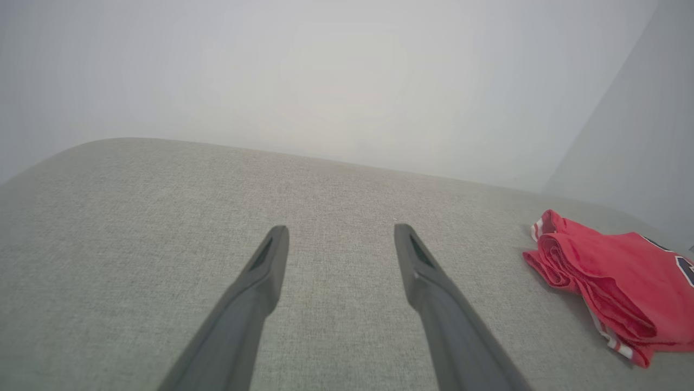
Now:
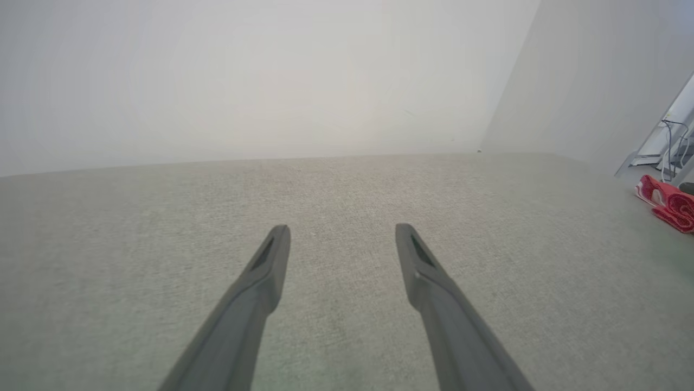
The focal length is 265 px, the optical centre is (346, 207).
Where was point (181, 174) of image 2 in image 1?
[299, 162]
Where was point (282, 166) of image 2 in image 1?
[369, 170]
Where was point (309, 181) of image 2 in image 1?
[391, 184]
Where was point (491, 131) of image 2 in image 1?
[556, 176]
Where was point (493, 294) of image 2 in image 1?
[529, 289]
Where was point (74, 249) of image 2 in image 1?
[240, 194]
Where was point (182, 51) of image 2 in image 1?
[307, 72]
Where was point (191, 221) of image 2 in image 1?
[311, 193]
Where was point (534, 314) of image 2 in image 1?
[560, 311]
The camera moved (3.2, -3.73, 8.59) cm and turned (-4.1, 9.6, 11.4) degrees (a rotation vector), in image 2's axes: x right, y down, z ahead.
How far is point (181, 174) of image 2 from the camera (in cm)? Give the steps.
Same point in image 1: (299, 162)
Lens distortion: small
Corrected for the turn = (299, 162) rotated by (4.1, -9.6, -11.4) degrees = (240, 155)
Shift in x = 240 − 181 = 59 px
Pixels from centre = 240 − 346 = -106 px
Depth = (focal length × move right − pixels from centre × move ahead) / shift = (265 × 3.2 − (-106) × 8.59) / 59 = (848 − (-910.54)) / 59 = 1758.54 / 59 = 29.8 cm
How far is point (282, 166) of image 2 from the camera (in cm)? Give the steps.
Same point in image 1: (369, 170)
Lens distortion: small
Corrected for the turn = (369, 170) rotated by (4.1, -9.6, -11.4) degrees = (315, 151)
Shift in x = 315 − 282 = 33 px
Pixels from centre = 315 − 346 = -31 px
Depth = (focal length × move right − pixels from centre × move ahead) / shift = (265 × 3.2 − (-31) × 8.59) / 33 = (848 − (-266.29)) / 33 = 1114.29 / 33 = 33.8 cm
